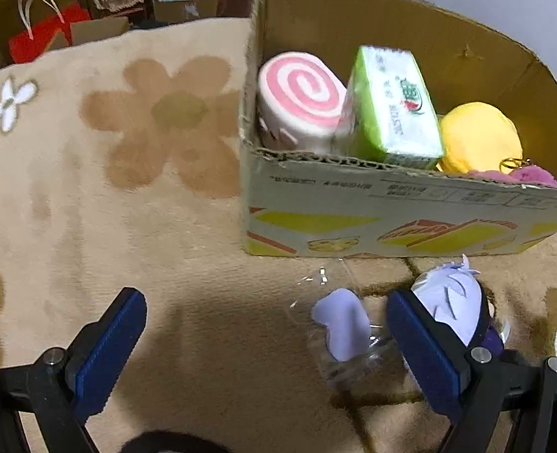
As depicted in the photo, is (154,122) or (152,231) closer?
(152,231)

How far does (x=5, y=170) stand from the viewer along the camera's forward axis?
0.180 metres

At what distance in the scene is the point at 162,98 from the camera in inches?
8.78

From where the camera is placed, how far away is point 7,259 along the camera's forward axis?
0.511 feet

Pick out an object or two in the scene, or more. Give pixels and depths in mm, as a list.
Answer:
- yellow plush [479,134]: 190 mm
- doll [455,298]: 136 mm
- box [420,176]: 95 mm
- green tissue pack [395,104]: 93 mm
- red paper bag [43,35]: 454 mm
- pink swirl roll plush [301,99]: 166 mm

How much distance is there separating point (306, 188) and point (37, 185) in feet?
0.686

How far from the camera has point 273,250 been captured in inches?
6.88

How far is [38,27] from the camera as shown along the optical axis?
1.490ft

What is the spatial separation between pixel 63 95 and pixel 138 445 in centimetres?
28.7

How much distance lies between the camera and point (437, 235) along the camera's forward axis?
0.155 m

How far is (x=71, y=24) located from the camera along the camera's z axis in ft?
1.622

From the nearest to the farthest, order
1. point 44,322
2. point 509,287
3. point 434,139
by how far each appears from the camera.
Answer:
point 434,139
point 44,322
point 509,287

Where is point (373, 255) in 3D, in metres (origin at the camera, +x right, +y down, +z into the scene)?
(0.060, 0.019, 0.187)

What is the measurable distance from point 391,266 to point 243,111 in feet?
0.489

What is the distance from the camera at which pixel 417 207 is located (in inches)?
4.70

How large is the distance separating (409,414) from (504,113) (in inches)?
10.56

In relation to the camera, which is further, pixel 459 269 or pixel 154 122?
pixel 154 122

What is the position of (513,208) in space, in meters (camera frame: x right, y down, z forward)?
(0.118, -0.007, 0.120)
